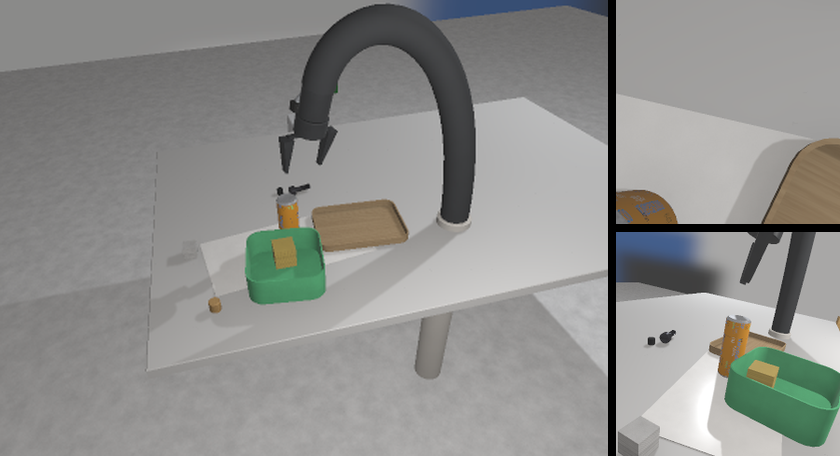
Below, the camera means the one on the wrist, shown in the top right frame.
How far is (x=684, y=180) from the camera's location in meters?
0.33

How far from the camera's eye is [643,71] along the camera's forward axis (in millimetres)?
340

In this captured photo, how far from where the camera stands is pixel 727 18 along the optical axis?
0.34 metres

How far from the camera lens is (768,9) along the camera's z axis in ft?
1.13

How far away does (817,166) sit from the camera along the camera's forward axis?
324 mm
